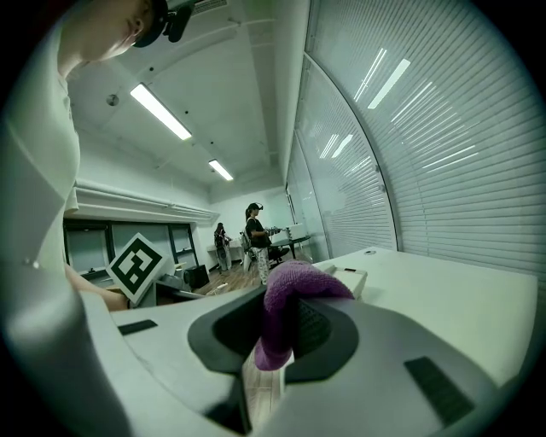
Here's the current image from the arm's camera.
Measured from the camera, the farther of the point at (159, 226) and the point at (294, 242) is the point at (159, 226).
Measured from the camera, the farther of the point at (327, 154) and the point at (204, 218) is the point at (204, 218).
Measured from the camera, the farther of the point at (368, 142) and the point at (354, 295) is the point at (368, 142).
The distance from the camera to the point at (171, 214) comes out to 8.9 feet.
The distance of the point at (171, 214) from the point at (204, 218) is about 5.2 feet.
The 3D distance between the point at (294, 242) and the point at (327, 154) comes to 4.9 feet.
